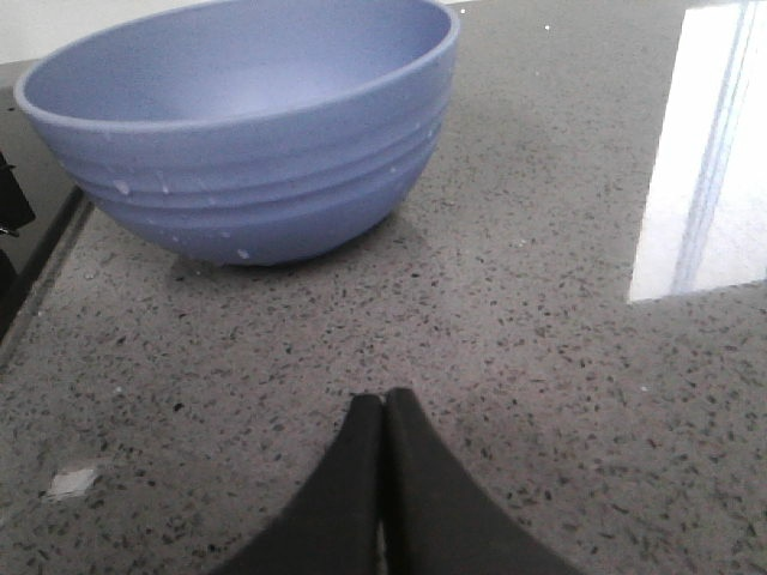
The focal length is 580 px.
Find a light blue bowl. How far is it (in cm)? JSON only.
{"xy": [246, 126], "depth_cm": 14.9}
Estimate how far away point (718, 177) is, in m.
0.247
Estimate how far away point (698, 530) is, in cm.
13.0
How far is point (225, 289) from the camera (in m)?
0.215
